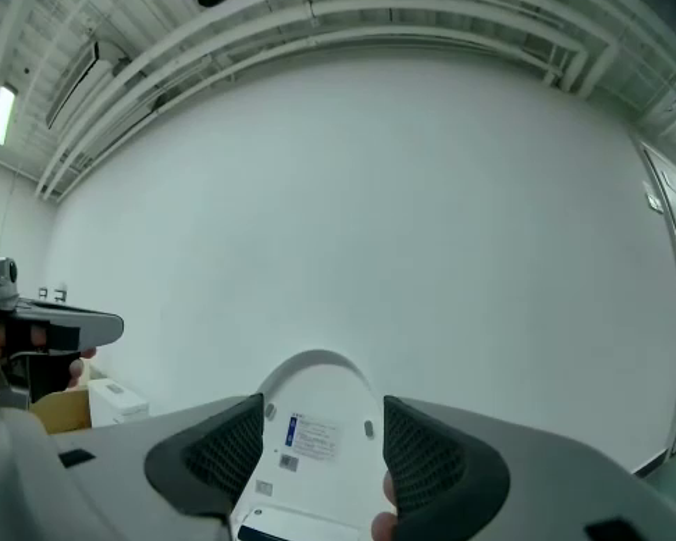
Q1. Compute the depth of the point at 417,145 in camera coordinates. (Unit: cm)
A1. around 70.6 cm

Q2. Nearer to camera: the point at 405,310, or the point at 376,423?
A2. the point at 376,423

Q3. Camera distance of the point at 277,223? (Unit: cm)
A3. around 70.3 cm

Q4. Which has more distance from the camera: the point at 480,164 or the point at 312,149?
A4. the point at 312,149

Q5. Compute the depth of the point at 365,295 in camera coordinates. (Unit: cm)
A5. around 58.3 cm

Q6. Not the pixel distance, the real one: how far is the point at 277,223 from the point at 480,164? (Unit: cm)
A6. around 74.5 cm

